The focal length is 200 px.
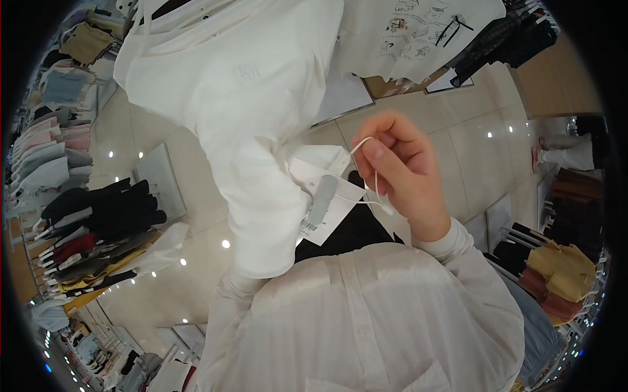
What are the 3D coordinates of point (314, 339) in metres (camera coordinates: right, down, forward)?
(0.003, 0.135, 0.166)

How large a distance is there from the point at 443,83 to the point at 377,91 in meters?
0.666

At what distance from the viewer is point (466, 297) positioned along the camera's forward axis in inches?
6.33

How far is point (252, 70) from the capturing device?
0.275m

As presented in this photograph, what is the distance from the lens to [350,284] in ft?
0.732

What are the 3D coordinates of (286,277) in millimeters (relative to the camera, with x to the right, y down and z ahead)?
(-31, 94, 243)

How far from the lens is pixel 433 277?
19.5 cm

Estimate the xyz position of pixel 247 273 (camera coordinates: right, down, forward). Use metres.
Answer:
(-0.075, 0.082, 0.219)

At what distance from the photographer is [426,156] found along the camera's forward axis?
139 millimetres

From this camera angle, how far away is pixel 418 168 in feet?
0.469

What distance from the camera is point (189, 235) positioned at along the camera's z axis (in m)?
1.437

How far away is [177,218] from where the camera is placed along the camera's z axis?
140.8cm

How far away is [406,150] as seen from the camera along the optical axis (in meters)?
0.146

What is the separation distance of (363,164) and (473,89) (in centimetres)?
195.9

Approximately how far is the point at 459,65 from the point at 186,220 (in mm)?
2053

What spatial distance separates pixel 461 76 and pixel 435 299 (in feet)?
3.298
